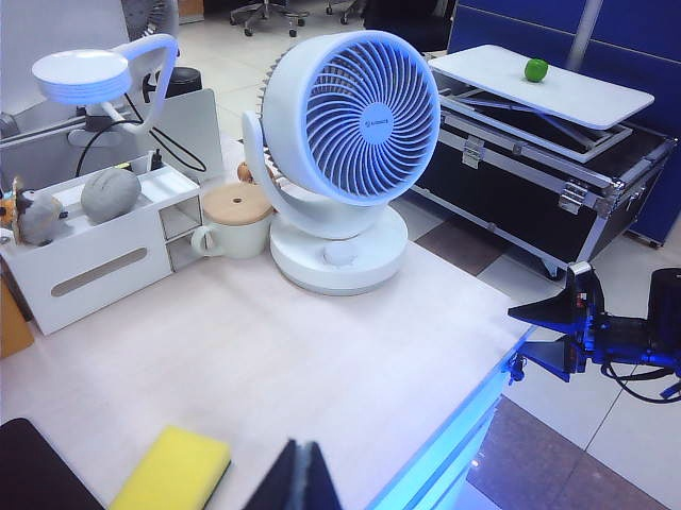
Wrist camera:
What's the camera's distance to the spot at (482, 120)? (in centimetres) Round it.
Looking through the camera, the spot at (482, 120) is about 183 cm away.
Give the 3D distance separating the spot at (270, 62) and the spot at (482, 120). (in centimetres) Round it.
The vector from the spot at (270, 62) to the spot at (482, 120) has a length of 233 cm.
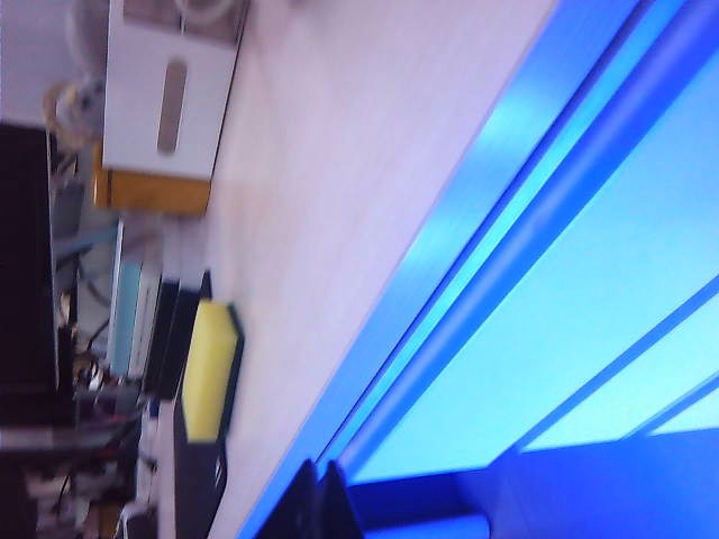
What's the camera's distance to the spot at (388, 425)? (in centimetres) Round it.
Looking through the camera, the spot at (388, 425) is about 31 cm away.
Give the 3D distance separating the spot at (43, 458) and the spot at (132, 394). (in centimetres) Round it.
The vector from the spot at (43, 458) to the spot at (132, 394) has a length of 27 cm.
